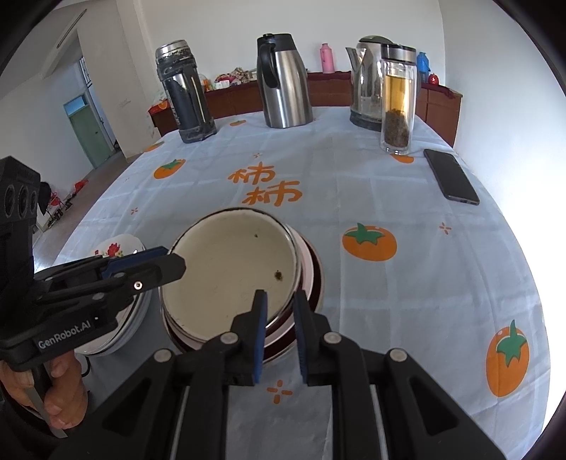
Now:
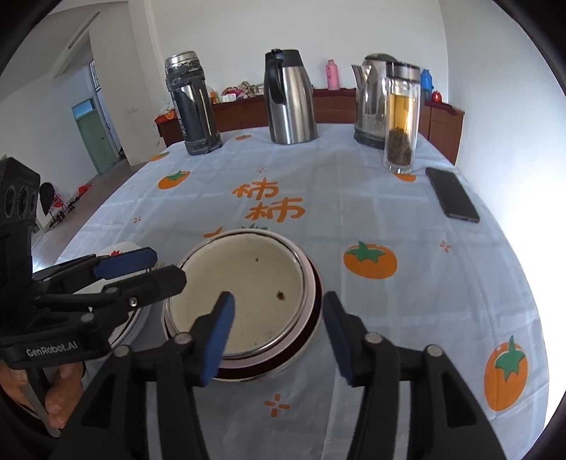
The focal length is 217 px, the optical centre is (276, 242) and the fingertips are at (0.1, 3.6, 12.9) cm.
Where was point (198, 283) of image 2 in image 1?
[193, 264]
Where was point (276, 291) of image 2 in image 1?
[274, 270]
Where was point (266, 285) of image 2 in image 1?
[263, 264]
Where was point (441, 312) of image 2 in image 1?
[440, 296]
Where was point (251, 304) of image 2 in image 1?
[249, 284]
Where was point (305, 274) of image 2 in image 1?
[298, 251]
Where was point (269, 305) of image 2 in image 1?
[269, 285]
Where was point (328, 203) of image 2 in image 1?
[325, 186]
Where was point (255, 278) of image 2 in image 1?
[251, 257]
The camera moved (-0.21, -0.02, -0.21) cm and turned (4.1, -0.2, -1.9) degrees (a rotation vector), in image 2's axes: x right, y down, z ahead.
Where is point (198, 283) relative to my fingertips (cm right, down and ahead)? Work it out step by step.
Same point in image 1: (193, 264)
Lens distortion: small
With the camera's turn undone = (193, 264) rotated by (-4.1, 0.2, 1.9) degrees = (192, 277)
Disparity in x = 192 - 198 = -6 px, too small to triangulate
Depth ≈ 17.3 cm
Right of the camera ≈ -6.6 cm
Down from the camera ≈ 3.5 cm
From the fingertips = (right, down, depth) - fingertips = (-6.6, 3.5, 17.3) - (0.1, 3.6, 12.9) = (-6.7, -0.1, 4.4) cm
Is that point where the fingertips would close? no
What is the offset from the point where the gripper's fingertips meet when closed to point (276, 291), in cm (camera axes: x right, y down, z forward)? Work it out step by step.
Same point in image 1: (274, 270)
Lens distortion: small
With the camera's turn undone = (274, 270) rotated by (-4.1, 0.2, 1.9) degrees = (274, 286)
Disparity in y = 286 - 291 = -5 px, too small to triangulate
Depth ≈ 17.8 cm
Right of the camera = (x - centre x) × depth / focal length = (276 - 276) × 17.8 / 217 = 0.0 cm
Down from the camera = (y - centre y) × depth / focal length = (291 - 242) × 17.8 / 217 = 4.0 cm
From the fingertips = (right, down, depth) - fingertips = (0.0, 4.0, 17.8) - (0.1, 3.6, 12.9) = (-0.1, 0.4, 4.9) cm
Is that point where the fingertips would close? no
